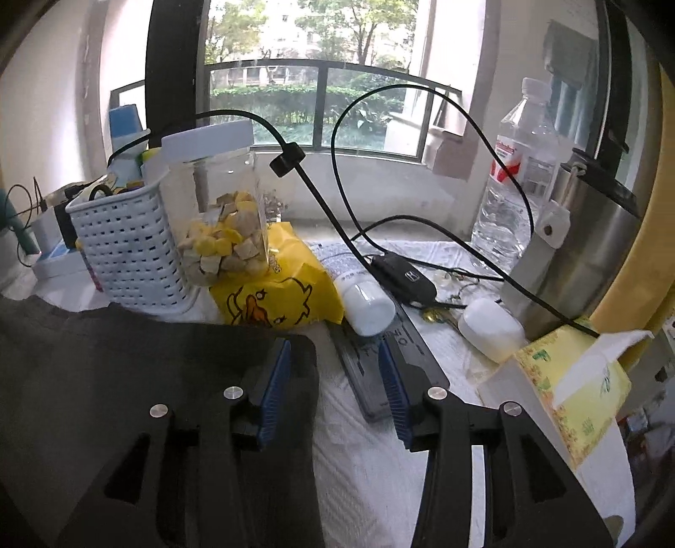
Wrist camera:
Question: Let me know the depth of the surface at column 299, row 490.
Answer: I'd say 4.0 inches.

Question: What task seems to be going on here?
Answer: Possibly picking up or tidying tabletop items

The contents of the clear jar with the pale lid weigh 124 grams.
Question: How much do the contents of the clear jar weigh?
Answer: The contents of the clear jar weigh 124 grams.

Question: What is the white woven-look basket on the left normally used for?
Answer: Holding small items

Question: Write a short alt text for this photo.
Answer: Robot gripper over a cluttered windowside table

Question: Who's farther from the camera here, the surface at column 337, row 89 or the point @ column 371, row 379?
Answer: The farther one is the surface at column 337, row 89.

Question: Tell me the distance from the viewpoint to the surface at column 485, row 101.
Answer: Close to 49.4 inches.

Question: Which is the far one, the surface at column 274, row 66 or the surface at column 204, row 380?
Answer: The farther one is the surface at column 274, row 66.

